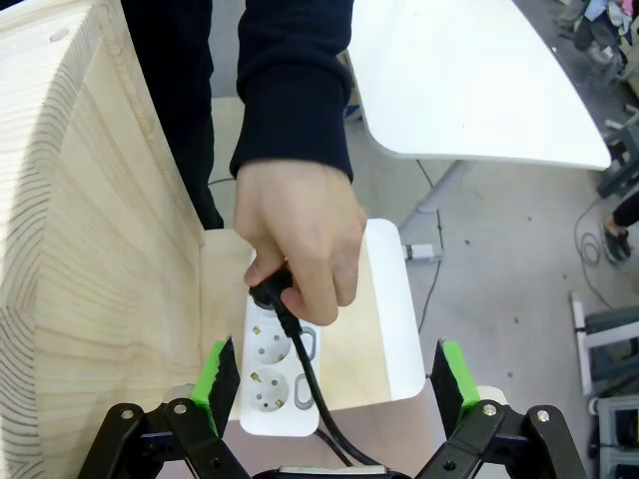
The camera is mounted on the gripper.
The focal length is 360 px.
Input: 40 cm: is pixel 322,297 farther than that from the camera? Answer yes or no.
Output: No.
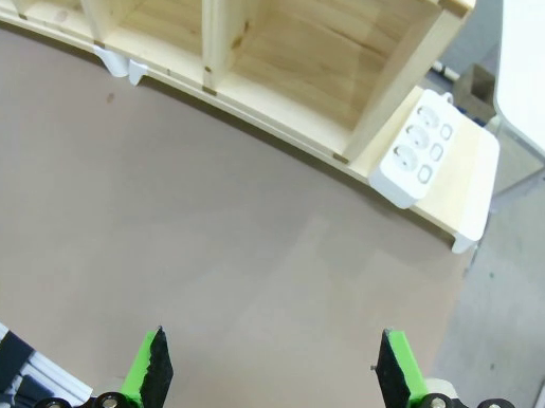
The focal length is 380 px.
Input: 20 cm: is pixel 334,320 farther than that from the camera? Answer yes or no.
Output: Yes.
